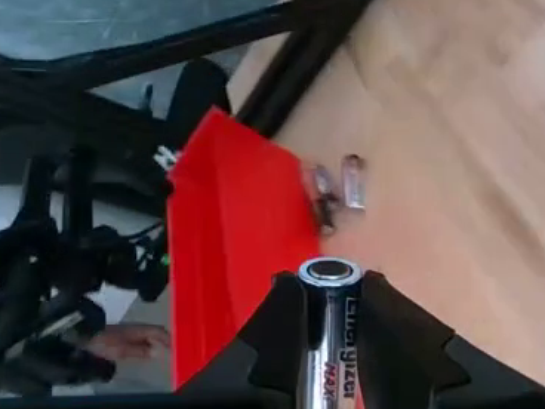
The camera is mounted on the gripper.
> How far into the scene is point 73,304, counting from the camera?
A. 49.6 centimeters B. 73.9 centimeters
A. 49.6 centimeters
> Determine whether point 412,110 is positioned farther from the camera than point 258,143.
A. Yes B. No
B. No
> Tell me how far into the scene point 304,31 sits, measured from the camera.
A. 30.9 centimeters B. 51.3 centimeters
B. 51.3 centimeters
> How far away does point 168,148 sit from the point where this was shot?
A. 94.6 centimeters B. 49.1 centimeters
B. 49.1 centimeters
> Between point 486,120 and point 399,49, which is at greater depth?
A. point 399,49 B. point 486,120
A. point 399,49
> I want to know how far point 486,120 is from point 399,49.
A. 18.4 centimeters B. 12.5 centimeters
B. 12.5 centimeters
